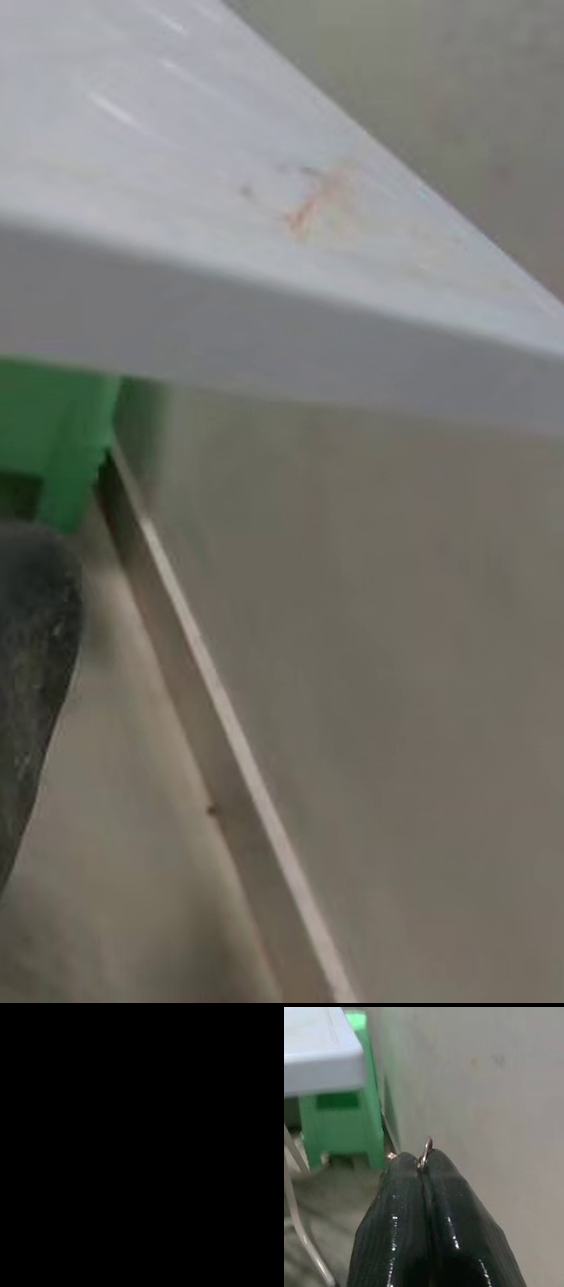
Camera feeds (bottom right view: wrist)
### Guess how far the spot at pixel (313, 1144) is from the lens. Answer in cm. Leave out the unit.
110.7

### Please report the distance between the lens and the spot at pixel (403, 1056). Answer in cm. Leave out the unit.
84.7

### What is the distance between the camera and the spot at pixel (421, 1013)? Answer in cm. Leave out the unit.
63.9

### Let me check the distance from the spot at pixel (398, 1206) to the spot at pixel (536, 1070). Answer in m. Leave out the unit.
0.306

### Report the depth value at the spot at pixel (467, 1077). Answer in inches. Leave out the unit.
18.8

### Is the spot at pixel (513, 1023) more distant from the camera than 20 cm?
yes

